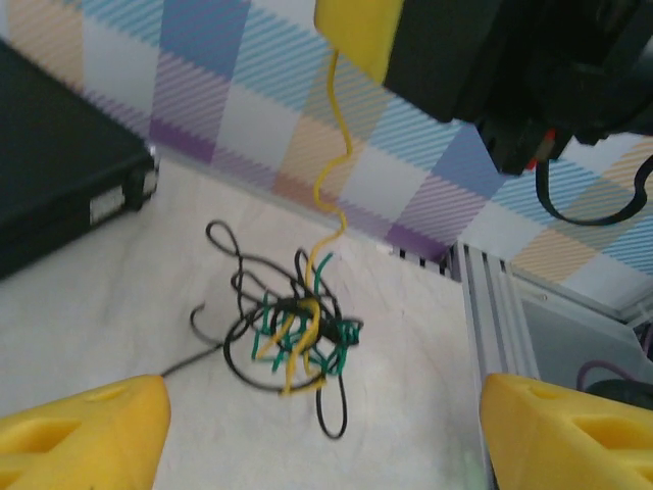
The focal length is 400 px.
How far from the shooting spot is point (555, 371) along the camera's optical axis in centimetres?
45.5

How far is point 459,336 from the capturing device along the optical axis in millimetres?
439

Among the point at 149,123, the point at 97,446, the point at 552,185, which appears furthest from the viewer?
the point at 149,123

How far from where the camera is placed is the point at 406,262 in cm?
48.9

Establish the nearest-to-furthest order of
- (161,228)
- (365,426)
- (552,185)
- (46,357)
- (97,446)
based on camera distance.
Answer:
(97,446), (46,357), (365,426), (161,228), (552,185)

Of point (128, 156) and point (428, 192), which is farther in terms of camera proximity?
point (428, 192)

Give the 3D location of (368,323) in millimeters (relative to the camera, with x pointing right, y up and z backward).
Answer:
(48, -77, -403)

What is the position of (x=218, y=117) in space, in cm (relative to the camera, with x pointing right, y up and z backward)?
(-12.7, 16.0, -49.7)

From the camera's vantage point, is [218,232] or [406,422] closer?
[406,422]

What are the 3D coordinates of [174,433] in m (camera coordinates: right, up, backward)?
(-0.100, -0.128, -0.272)

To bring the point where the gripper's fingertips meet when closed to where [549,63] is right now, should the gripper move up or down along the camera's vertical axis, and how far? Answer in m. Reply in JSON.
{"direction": "up", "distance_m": 0.097}

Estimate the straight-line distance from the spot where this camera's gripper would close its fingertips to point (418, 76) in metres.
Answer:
0.121

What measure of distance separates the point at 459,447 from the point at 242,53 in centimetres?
45.1

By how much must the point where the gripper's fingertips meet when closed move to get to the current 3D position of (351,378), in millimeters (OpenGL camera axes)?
(26, -81, -260)

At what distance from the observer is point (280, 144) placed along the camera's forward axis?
508 millimetres

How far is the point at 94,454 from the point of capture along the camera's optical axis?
0.066 m

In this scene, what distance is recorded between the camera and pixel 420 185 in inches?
20.22

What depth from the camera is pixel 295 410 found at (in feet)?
1.032

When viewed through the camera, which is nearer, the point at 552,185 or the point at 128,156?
the point at 128,156

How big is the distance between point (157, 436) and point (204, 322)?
25.5 cm

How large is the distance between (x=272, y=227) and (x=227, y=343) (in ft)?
0.517

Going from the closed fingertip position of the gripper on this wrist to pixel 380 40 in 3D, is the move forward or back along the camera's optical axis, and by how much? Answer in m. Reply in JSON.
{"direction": "forward", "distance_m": 0.051}

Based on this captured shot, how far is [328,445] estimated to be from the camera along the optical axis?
30.6 centimetres

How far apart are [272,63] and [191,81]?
0.341 feet

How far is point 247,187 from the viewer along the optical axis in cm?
54.1

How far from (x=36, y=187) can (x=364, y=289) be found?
0.998 ft

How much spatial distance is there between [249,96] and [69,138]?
211mm
